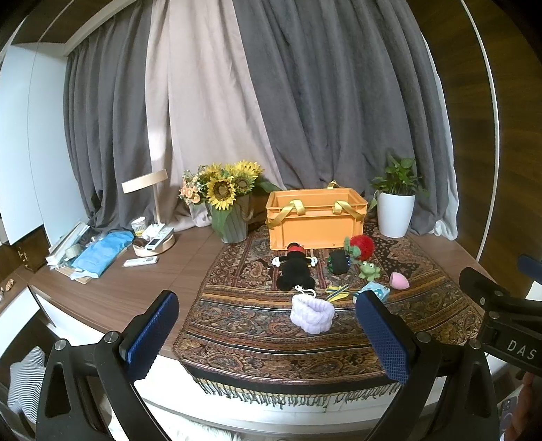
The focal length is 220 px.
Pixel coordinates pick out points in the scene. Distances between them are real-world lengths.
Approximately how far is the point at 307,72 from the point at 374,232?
2.006ft

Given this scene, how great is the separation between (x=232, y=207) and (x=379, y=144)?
1.858 feet

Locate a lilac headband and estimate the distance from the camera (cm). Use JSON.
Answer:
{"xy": [312, 314], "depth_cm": 34.2}

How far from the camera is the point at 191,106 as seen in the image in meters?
0.694

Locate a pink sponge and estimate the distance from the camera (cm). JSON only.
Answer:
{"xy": [399, 280], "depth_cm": 41.7}

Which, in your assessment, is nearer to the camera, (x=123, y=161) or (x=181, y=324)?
(x=181, y=324)

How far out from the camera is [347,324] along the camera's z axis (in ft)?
1.183

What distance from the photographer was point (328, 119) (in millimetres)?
704

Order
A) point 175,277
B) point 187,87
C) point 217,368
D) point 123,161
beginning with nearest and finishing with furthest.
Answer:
1. point 217,368
2. point 175,277
3. point 187,87
4. point 123,161

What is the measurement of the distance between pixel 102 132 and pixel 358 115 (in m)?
1.108

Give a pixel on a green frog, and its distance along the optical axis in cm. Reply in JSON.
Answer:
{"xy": [369, 271], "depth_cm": 46.1}

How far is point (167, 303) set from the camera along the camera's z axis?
87 mm

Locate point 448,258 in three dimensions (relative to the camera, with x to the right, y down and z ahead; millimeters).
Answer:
(556, 109, 495)

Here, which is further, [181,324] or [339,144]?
[339,144]

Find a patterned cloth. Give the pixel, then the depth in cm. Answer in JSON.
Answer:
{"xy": [270, 329], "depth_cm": 37.5}

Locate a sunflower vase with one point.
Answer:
(231, 217)

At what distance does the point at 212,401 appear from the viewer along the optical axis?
34.1cm

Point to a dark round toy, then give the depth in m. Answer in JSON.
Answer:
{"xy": [338, 261], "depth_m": 0.492}

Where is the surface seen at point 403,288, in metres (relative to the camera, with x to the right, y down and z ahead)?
(0.310, 0.155, 0.412)

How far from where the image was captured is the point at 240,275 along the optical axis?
0.550 metres

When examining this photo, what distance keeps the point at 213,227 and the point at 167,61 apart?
28.34 inches

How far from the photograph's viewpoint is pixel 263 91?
2.288ft

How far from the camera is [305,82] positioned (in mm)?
623
